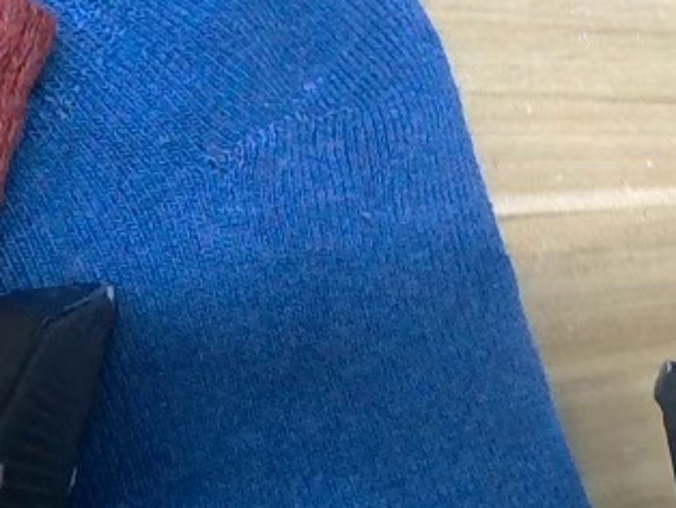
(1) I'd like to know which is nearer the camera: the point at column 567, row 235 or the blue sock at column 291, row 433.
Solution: The blue sock at column 291, row 433
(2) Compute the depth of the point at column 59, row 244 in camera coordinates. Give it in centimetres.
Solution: Approx. 9.3 centimetres
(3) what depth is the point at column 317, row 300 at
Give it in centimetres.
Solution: Approx. 10.7 centimetres
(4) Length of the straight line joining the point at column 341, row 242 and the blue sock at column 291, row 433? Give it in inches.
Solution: Approx. 1.1 inches
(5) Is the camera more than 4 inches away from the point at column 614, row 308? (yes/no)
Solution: Yes
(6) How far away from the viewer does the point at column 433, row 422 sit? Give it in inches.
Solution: Approx. 4.2 inches
